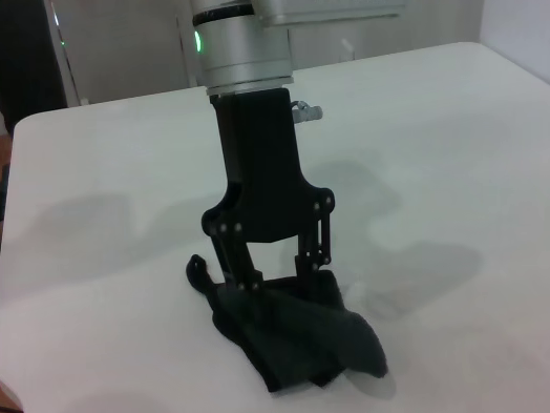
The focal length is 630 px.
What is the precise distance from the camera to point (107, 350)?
1.392 feet

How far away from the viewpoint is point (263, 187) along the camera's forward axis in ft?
1.17

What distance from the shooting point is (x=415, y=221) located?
0.52 m

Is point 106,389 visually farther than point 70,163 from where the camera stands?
No

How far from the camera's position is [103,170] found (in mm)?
608

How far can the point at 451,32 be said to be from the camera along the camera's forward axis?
1067 millimetres

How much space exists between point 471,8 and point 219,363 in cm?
80.1

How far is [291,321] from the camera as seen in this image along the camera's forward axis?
399mm

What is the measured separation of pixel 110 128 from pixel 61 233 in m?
0.18

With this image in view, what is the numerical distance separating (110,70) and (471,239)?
1.56 m

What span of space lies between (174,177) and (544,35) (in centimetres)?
43.4

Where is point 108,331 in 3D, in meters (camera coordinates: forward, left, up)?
(0.438, 0.112, -0.084)

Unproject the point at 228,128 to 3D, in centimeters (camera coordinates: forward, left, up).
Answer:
(34.7, 2.6, 4.3)

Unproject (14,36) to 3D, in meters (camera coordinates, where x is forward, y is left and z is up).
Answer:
(1.275, 0.514, 0.336)

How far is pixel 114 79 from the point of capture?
6.171 feet

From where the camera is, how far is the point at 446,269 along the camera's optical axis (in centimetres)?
47.1

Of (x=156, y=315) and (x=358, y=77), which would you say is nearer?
(x=156, y=315)

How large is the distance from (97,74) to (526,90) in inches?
56.50

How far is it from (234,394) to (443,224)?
0.747 ft

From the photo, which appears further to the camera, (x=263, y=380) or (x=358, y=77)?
(x=358, y=77)

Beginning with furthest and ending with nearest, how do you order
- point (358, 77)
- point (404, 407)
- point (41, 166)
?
point (358, 77), point (41, 166), point (404, 407)

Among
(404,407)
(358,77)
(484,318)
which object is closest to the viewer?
(404,407)

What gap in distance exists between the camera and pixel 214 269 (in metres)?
0.48
